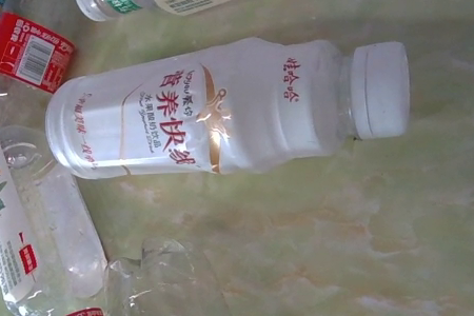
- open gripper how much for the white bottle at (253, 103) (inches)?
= 2.4
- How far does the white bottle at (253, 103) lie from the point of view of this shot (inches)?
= 7.1
